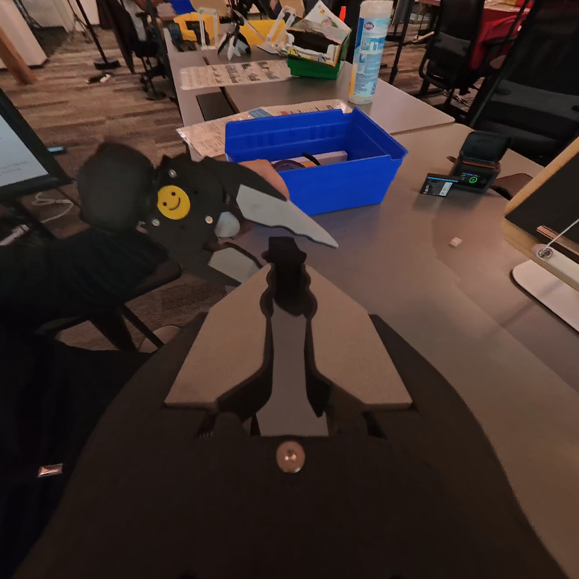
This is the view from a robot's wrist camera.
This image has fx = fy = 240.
point (216,147) depth (from camera): 62.7 centimeters.
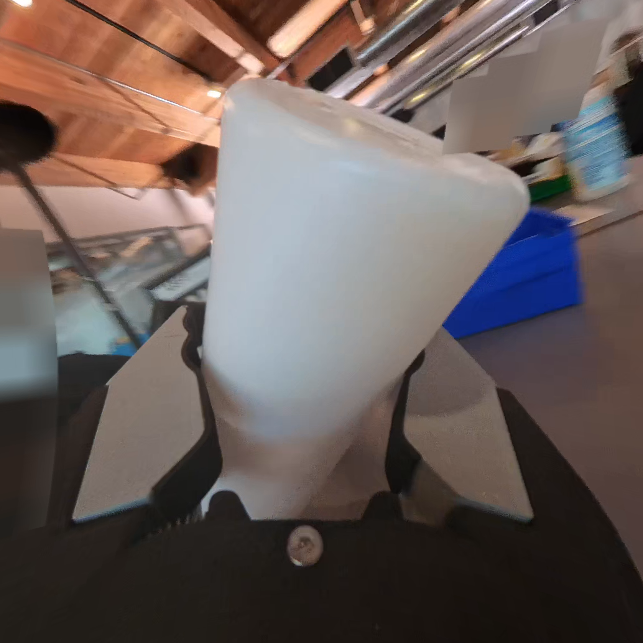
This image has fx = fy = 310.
the blue bin at (525,275) depth (from camera): 39.0 centimeters.
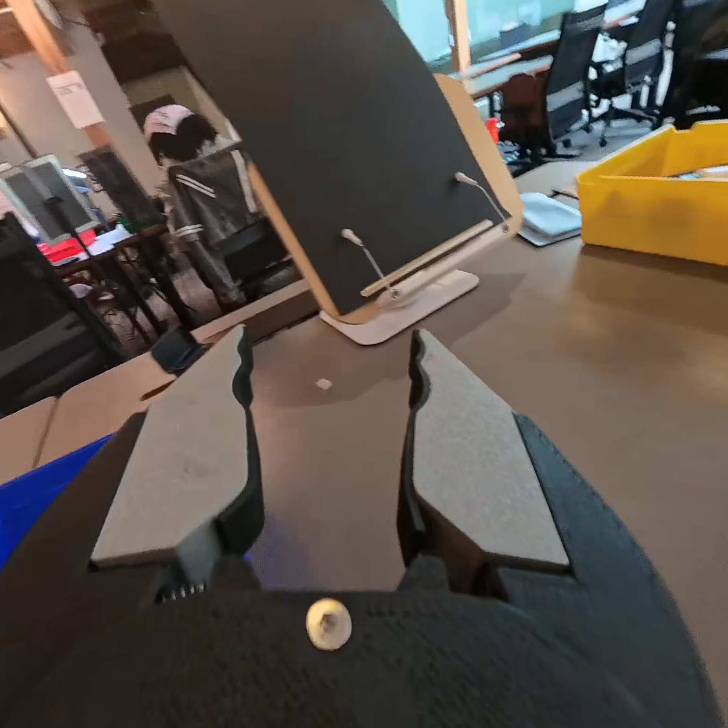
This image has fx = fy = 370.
the table at (611,376) depth (from camera): 39.0 centimeters.
